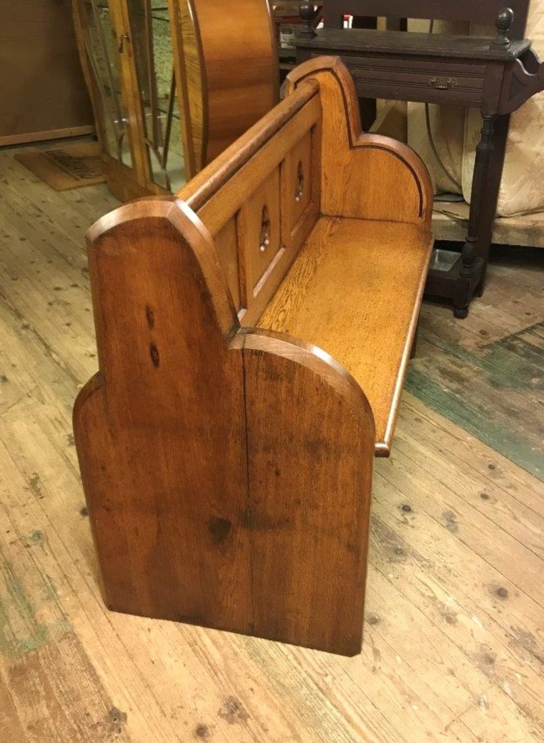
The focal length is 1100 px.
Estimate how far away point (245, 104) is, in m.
3.57
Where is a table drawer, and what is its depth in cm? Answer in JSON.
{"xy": [416, 79], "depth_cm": 314.3}
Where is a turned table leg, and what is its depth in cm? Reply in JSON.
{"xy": [474, 223], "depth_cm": 331.9}
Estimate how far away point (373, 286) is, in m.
2.69
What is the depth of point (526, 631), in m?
2.44
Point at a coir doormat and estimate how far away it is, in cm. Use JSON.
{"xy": [64, 165], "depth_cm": 498.3}
